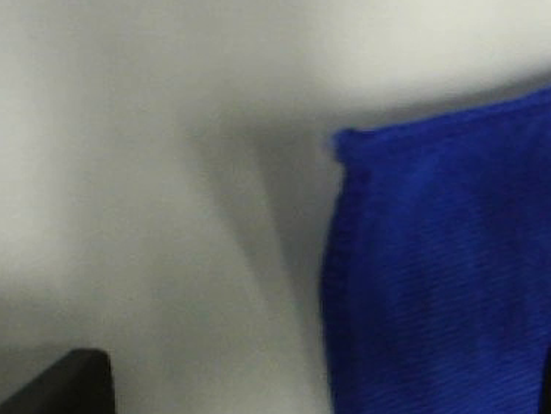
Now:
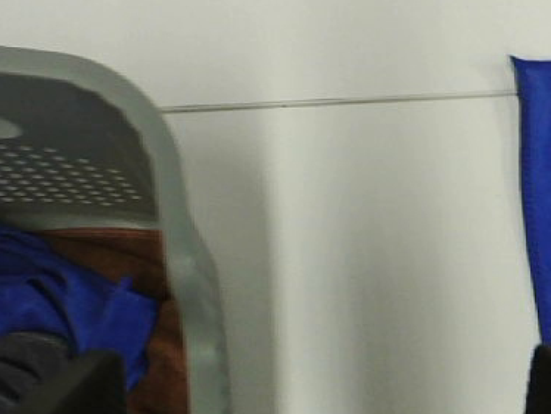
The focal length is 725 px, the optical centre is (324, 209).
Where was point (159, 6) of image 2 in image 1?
out of view
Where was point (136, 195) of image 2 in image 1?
out of view
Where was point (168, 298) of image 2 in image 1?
out of view
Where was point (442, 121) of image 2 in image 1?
out of view
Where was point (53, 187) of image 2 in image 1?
out of view
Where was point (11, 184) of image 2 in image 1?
out of view
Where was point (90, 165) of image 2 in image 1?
out of view
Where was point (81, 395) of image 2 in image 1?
on the gripper
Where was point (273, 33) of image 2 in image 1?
out of view
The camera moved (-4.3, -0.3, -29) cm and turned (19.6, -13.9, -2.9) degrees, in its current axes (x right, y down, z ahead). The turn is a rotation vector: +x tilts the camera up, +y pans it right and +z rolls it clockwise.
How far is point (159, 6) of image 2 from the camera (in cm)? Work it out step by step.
Same point in image 1: out of view, so can't triangulate
Depth: about 44.9 cm
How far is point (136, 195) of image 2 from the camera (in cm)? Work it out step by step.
Same point in image 1: out of view, so can't triangulate
Depth: about 38.3 cm
